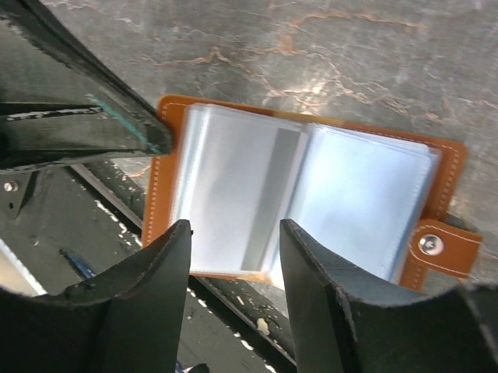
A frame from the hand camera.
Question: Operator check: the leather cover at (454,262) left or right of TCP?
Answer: right

